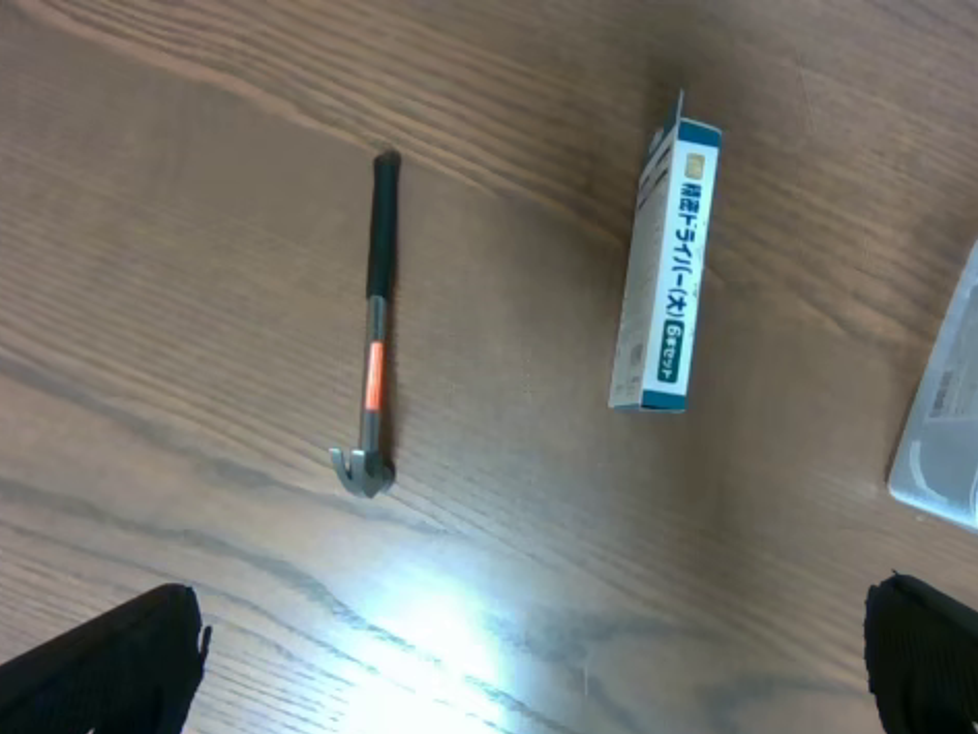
Prompt: Which way must the box near 677,185 move to reach the hammer near 362,474, left or right?
Response: left

Prompt: Should the gripper move up or down in the image if it needs to get away from the box near 677,185?
Response: down

Prompt: If someone slid the hammer near 362,474 over to the box near 677,185, would it travel up or down in the frame?
Response: up

